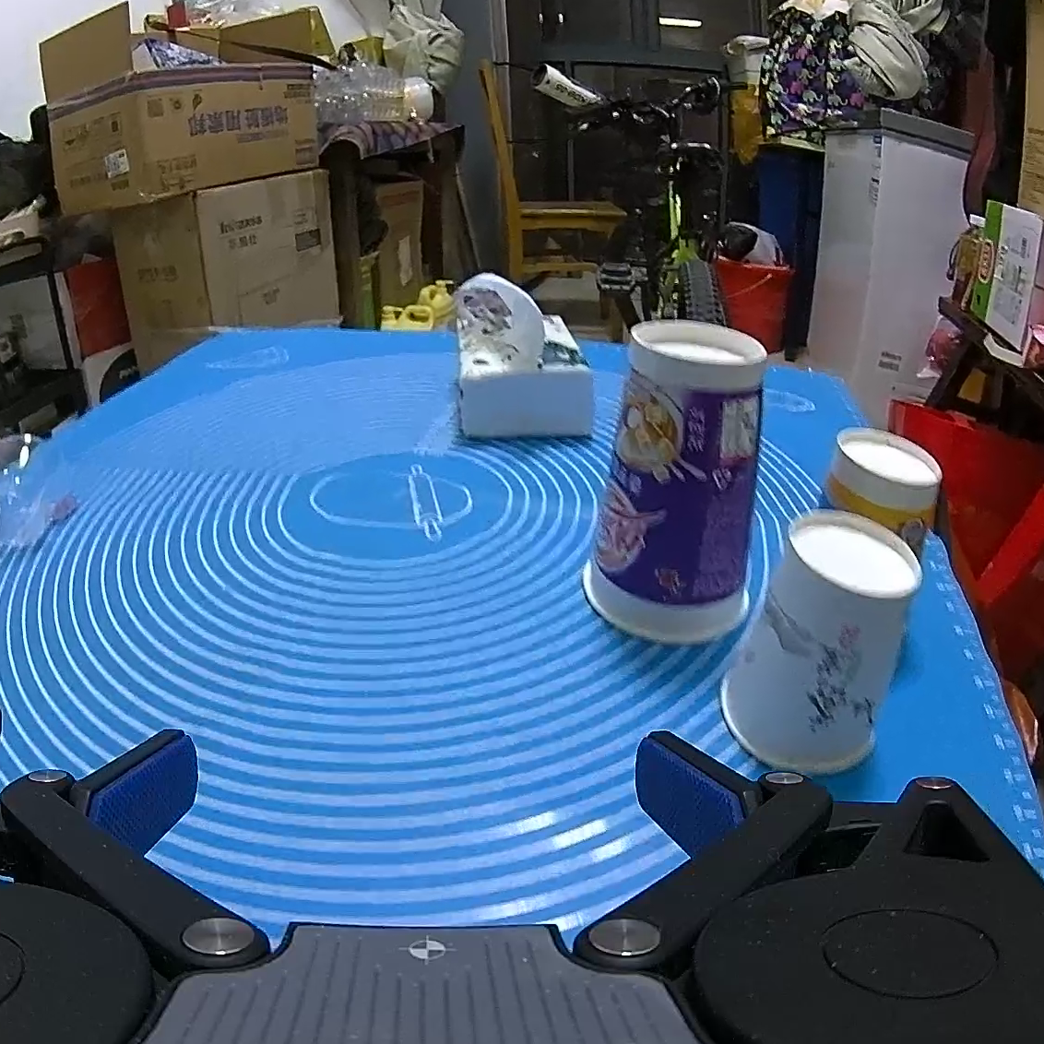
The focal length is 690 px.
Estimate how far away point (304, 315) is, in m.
1.30
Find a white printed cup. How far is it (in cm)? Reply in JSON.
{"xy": [825, 639], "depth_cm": 19.7}
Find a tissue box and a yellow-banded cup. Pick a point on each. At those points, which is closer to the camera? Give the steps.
Tissue box: pixel (521, 373), depth ~ 42.8 cm
Yellow-banded cup: pixel (881, 493), depth ~ 23.6 cm
Depths: 23.6 < 42.8
Closer: yellow-banded cup
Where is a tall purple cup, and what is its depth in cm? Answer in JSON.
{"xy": [682, 483], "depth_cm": 25.1}
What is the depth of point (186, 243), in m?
1.01
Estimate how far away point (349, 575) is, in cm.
33.8
